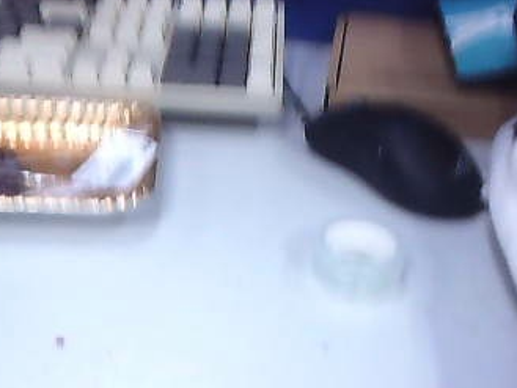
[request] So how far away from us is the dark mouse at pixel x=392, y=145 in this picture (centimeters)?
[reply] about 42.3 cm
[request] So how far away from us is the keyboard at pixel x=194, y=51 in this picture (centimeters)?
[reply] about 51.9 cm
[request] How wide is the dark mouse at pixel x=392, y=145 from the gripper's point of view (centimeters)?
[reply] about 5.4 cm
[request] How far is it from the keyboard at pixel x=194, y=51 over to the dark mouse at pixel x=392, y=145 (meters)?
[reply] about 0.172 m
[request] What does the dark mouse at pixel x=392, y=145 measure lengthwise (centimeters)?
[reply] about 11.1 cm
